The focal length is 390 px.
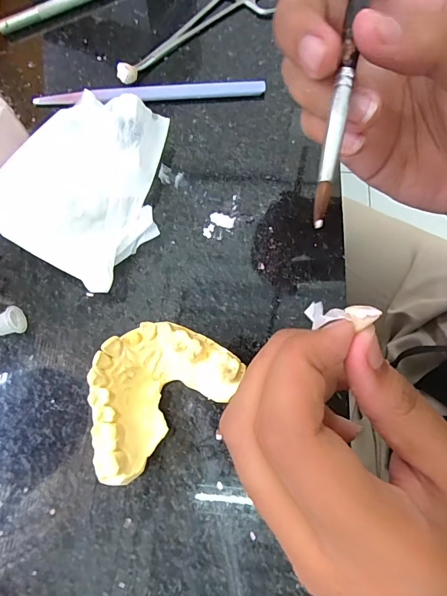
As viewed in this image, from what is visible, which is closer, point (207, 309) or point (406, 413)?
point (406, 413)

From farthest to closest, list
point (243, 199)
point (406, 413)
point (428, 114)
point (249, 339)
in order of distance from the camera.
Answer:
point (243, 199), point (249, 339), point (428, 114), point (406, 413)

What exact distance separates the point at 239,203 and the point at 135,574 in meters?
0.179

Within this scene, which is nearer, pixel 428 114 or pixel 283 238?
pixel 428 114

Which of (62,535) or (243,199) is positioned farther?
(243,199)

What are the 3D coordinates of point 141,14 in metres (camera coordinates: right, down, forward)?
(-0.055, -0.192, 0.259)

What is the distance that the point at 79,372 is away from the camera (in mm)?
190

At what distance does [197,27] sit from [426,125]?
0.176 metres

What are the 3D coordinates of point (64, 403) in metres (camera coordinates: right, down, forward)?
(-0.074, 0.049, 0.186)

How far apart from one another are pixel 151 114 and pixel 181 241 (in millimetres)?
73

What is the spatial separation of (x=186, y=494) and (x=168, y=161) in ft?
0.567

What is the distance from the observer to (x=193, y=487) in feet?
0.571

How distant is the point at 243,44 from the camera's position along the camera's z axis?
249 millimetres

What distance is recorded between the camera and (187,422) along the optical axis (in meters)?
0.182

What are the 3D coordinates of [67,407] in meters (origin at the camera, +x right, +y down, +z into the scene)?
(-0.072, 0.051, 0.185)

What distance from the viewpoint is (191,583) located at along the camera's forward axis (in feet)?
0.537

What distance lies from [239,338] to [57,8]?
25.1 centimetres

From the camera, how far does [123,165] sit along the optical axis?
203mm

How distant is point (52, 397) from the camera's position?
187 millimetres

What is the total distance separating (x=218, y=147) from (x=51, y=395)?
0.159 metres

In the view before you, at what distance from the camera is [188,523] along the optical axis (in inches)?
6.72

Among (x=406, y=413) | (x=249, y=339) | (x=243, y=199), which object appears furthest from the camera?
(x=243, y=199)

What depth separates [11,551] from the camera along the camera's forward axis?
167 millimetres
